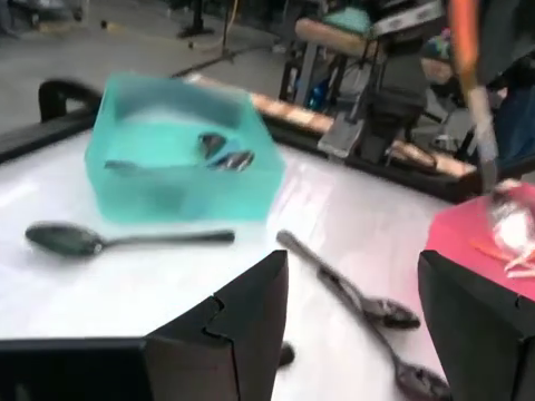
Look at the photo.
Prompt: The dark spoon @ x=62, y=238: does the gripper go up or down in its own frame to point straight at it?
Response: down

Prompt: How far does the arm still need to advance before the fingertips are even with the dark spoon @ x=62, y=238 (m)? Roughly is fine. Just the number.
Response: 0.17

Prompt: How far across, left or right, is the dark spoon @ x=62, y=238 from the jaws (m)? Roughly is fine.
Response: left: 0.22

